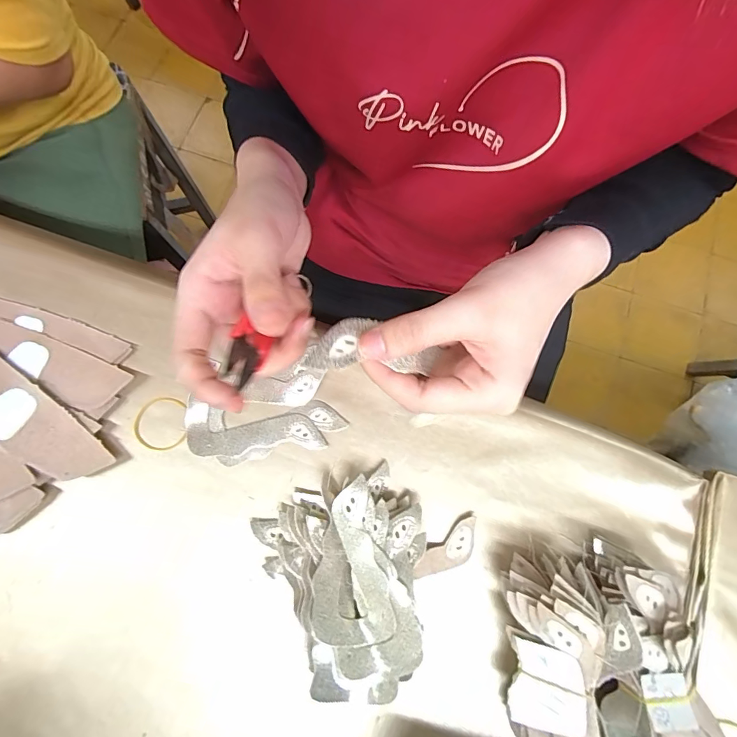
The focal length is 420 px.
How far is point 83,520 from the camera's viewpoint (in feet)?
1.18

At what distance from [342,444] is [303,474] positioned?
0.04 meters

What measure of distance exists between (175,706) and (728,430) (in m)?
0.64

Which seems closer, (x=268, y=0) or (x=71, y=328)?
(x=268, y=0)

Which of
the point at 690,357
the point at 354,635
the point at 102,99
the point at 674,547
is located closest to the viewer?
the point at 354,635

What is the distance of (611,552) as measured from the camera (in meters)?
0.34

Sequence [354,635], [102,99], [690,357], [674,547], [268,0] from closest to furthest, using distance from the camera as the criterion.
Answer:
[268,0] < [354,635] < [674,547] < [102,99] < [690,357]

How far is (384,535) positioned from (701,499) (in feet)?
0.89

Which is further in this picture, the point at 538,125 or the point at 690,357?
the point at 690,357

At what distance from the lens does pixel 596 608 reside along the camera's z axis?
0.962 feet

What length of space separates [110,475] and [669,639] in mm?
432

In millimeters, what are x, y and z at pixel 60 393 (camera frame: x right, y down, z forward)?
(-260, 20, 362)

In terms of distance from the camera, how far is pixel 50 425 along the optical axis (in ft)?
1.16

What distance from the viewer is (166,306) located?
1.283ft

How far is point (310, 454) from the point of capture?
0.37 meters

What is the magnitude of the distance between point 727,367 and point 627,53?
1068 mm

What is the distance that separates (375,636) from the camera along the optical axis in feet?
1.05

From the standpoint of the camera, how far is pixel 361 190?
353mm

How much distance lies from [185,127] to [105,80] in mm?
761

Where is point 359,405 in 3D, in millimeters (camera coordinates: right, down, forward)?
(-7, 32, 378)

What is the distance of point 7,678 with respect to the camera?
1.086ft

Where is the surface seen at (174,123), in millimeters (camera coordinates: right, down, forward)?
(-583, -741, 1238)

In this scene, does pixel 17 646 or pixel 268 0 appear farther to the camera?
pixel 17 646
